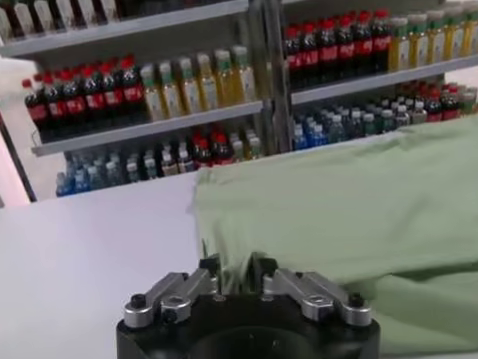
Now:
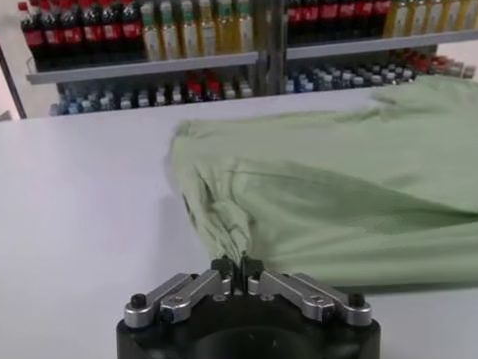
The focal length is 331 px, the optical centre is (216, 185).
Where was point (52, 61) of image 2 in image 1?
[57, 132]
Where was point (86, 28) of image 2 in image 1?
[88, 97]
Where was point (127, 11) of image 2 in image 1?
[127, 76]
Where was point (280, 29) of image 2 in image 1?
[282, 76]
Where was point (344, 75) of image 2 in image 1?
[353, 113]
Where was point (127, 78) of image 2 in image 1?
[132, 140]
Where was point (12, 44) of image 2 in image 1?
[17, 120]
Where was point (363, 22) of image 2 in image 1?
[365, 60]
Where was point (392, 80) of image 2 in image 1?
[404, 113]
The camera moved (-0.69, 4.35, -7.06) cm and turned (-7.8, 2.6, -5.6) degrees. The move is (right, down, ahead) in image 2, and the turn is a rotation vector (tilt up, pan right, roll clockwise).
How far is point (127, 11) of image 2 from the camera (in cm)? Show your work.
In image 1: (127, 76)
Lens distortion: small
Without the rotation = (127, 76) rotated by (7.8, -2.6, 5.6) degrees = (119, 12)
Parallax in x = 119 − 127 = -8 px, too small to triangulate
Depth ≈ 118.6 cm
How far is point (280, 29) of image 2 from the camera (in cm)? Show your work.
In image 1: (282, 76)
Lens distortion: small
Without the rotation = (282, 76) rotated by (7.8, -2.6, 5.6) degrees = (283, 31)
Parallax in x = 283 − 280 = 3 px, too small to triangulate
Depth ≈ 115.9 cm
